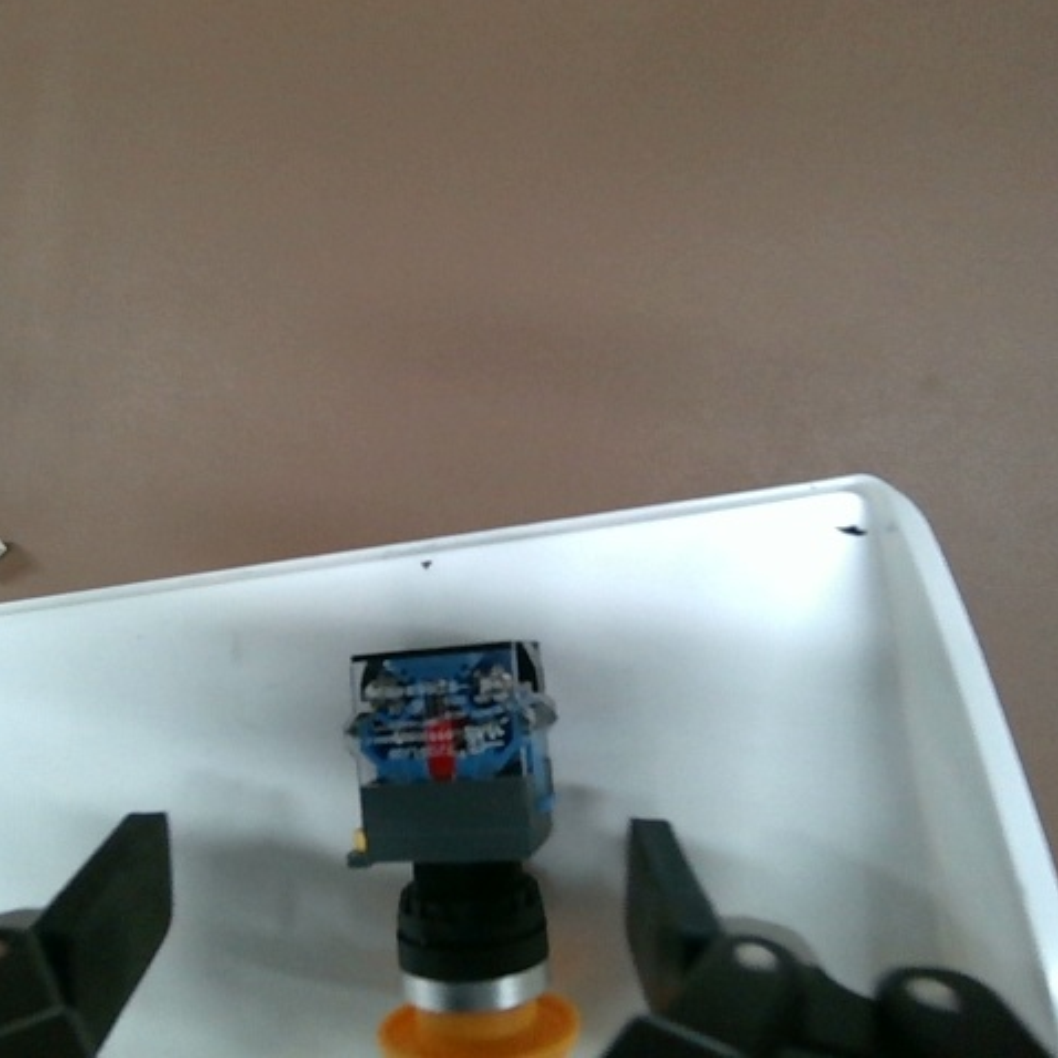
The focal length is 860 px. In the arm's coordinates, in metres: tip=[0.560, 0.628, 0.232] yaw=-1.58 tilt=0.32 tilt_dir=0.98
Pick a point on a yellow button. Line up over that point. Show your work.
Yellow button: pixel (448, 826)
Where the gripper would land: (405, 842)
Offset right in the picture: about 0.013 m
Offset up in the picture: about 0.008 m
Picture right, in the arm's axes = (cos(yaw), sin(yaw)) = (cos(-1.58), sin(-1.58)) = (-0.009, -1.000)
Picture up, in the arm's axes = (-sin(yaw), cos(yaw)) = (1.000, -0.009)
Move = offset right * picture right + offset up * picture up = 0.013 * (-0.009, -1.000) + 0.008 * (1.000, -0.009) = (0.008, -0.013) m
Target = tip + move = (0.560, 0.628) + (0.008, -0.013) = (0.568, 0.615) m
Length of the move = sqrt(0.008^2 + (-0.013)^2) = 0.015 m
Lined up before moving (within 0.02 m)? 0.015 < 0.02, so yes
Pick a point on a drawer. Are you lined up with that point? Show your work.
Drawer: pixel (80, 724)
Where the gripper would land: (405, 842)
Offset right in the picture: about -0.088 m
Offset up in the picture: about 0.016 m
Picture right, in the arm's axes = (cos(yaw), sin(yaw)) = (cos(-1.58), sin(-1.58)) = (-0.009, -1.000)
Picture up, in the arm's axes = (-sin(yaw), cos(yaw)) = (1.000, -0.009)
Move = offset right * picture right + offset up * picture up = -0.088 * (-0.009, -1.000) + 0.016 * (1.000, -0.009) = (0.017, 0.088) m
Target = tip + move = (0.560, 0.628) + (0.017, 0.088) = (0.577, 0.716) m
Length of the move = sqrt(0.017^2 + 0.088^2) = 0.090 m
Lined up (within 0.02 m)? 0.090 >= 0.02, so no
